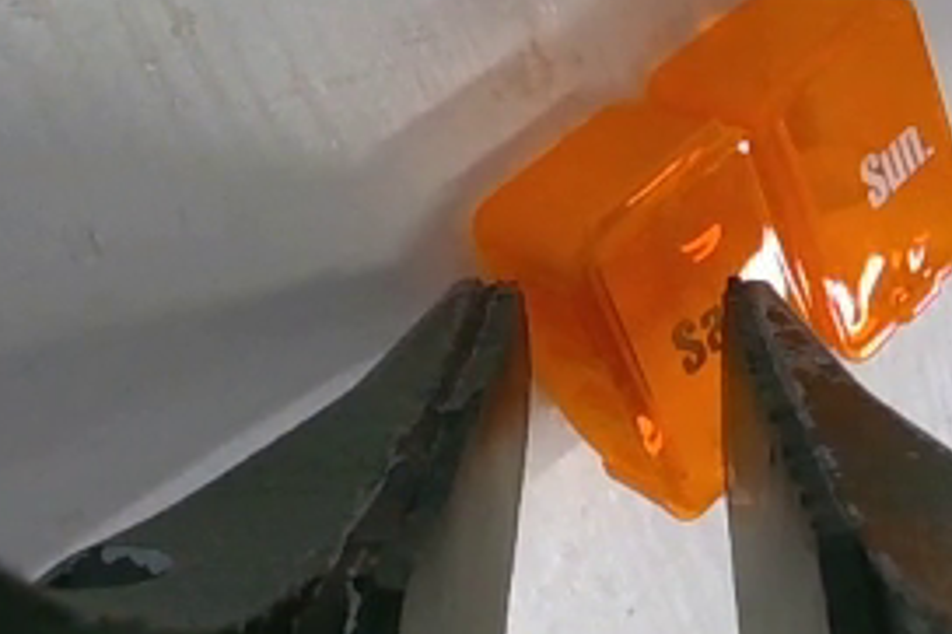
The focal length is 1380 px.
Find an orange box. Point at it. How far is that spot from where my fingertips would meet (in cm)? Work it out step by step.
Where the fingertips would meet: at (618, 306), depth ~ 14.9 cm
Orange box: at (813, 71), depth ~ 15.5 cm
Ahead = object depth - fingertip depth = 15.5 - 14.9 = 0.6 cm
Right of the fingertips ~ 2.2 cm
Down from the fingertips ~ -2.6 cm
Straight-line distance = sqrt(ahead**2 + right**2 + down**2) = sqrt(0.6**2 + 2.2**2 + (-2.6)**2) = 3.5 cm
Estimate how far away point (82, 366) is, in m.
0.13
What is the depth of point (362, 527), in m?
0.08
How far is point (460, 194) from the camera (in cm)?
15.4
